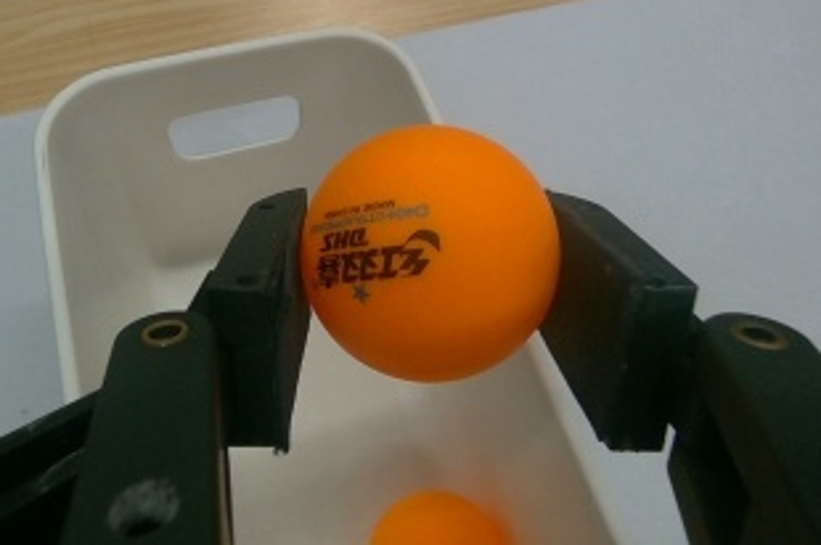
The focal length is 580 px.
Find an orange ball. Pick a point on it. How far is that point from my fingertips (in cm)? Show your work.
Where the fingertips would meet: pixel (415, 263), depth ≈ 11.2 cm
Orange ball: pixel (430, 252), depth ≈ 7.9 cm
Ahead = object depth - fingertip depth = 7.9 - 11.2 = -3.3 cm
Right of the fingertips ≈ -0.1 cm
Down from the fingertips ≈ -0.3 cm
Straight-line distance = sqrt(ahead^2 + right^2 + down^2) = sqrt((-3.3)^2 + (-0.1)^2 + (-0.3)^2) = 3.3 cm
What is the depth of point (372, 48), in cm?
16.4
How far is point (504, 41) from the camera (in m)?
0.30
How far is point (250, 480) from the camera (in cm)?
19.5
